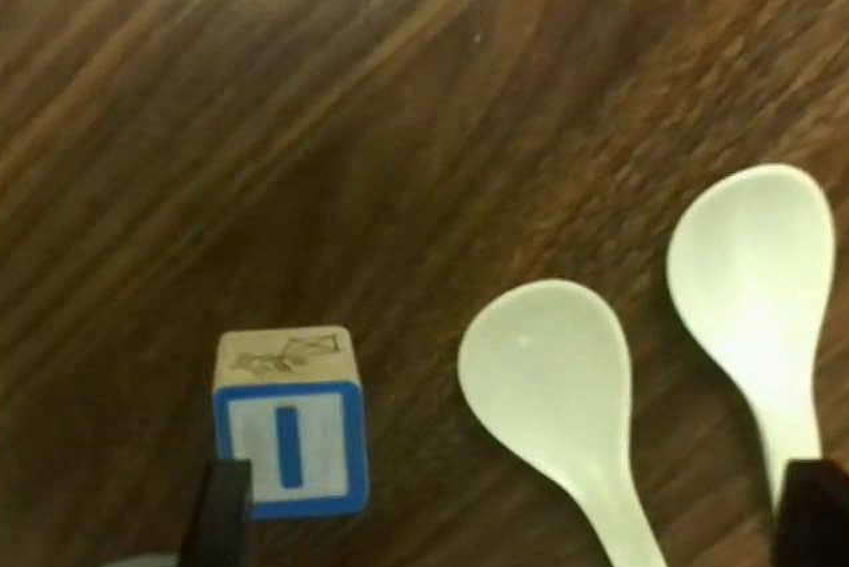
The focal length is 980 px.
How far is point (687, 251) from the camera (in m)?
0.210
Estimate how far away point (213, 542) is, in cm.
13.0
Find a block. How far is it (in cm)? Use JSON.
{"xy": [315, 407], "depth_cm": 18.2}
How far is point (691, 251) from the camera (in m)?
0.210
